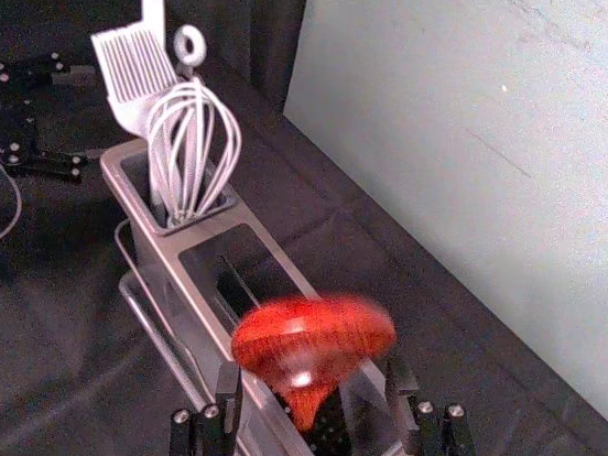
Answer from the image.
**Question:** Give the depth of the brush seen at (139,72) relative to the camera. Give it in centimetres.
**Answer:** Somewhere near 20.4 cm.

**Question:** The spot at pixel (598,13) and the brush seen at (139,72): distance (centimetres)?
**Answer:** I get 56.2 cm.

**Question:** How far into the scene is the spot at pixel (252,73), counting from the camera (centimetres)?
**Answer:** Around 93.4 cm.

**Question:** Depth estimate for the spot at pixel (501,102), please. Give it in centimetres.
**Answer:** The camera is 65.4 cm from the spot at pixel (501,102).

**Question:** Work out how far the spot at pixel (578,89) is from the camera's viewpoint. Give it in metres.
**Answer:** Approximately 0.573 m.

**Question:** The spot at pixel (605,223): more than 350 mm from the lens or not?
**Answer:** Yes

